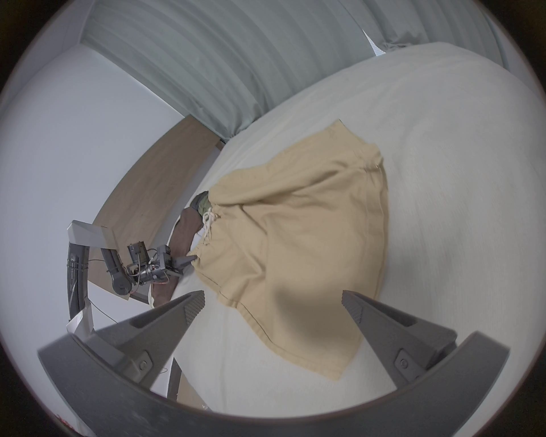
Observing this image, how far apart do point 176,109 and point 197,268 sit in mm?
1507

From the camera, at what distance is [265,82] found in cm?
83.2

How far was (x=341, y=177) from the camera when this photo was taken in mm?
176

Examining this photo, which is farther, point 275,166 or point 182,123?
point 182,123

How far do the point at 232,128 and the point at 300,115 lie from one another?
0.939 m

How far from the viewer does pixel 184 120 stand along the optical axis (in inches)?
40.82

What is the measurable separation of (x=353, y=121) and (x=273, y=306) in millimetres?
385

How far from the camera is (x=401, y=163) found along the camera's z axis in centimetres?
15.3

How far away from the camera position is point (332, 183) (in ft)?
0.601

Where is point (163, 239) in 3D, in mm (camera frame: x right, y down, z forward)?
(-714, 132, 826)

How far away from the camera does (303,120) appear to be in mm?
444

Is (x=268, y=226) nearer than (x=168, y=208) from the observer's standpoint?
Yes

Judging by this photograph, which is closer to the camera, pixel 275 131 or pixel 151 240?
pixel 275 131

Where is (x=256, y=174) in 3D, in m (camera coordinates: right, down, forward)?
(-0.039, -0.106, 0.344)

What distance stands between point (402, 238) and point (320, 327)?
12.6 centimetres

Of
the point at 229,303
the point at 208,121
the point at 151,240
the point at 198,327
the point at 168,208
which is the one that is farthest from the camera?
the point at 208,121

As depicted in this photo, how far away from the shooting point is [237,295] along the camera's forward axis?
21.7 cm

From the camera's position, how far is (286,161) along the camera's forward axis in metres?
0.301

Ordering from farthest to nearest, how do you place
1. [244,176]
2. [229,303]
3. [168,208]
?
1. [168,208]
2. [244,176]
3. [229,303]

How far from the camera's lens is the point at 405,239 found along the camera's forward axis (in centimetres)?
11.8

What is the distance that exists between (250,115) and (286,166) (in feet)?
3.573

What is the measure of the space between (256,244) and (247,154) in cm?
49.8

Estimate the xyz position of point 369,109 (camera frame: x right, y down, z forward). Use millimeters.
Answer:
(224, -254, 254)
